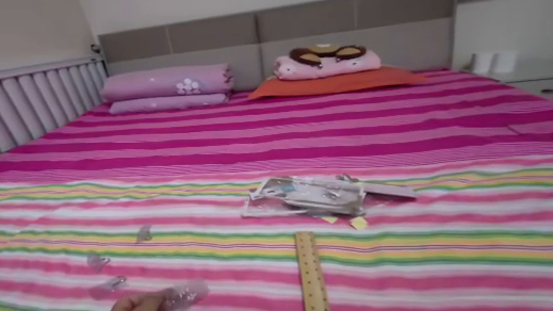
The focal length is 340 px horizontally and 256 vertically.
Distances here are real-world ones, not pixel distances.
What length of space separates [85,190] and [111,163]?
20.4 cm

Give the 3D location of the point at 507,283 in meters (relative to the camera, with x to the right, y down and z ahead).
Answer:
(0.300, 0.228, 0.526)

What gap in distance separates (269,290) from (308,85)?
54.15 inches

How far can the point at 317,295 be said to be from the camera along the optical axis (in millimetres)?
480

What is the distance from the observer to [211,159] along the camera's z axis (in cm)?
99.4

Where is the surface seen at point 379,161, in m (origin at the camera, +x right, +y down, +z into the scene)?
(0.249, 0.020, 0.926)

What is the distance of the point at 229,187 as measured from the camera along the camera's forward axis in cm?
82.1

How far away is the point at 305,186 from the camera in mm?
728

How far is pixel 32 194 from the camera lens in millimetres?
832

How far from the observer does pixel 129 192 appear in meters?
0.82

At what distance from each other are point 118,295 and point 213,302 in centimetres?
15.9

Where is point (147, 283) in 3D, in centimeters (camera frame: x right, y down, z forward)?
(-21.2, 27.7, 52.0)

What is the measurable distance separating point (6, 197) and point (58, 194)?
0.17m

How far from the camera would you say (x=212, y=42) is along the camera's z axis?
196.7cm

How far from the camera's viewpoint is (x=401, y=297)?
50.2 cm

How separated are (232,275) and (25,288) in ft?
1.18

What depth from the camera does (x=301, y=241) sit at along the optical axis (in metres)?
0.58

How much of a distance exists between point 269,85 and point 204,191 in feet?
3.56
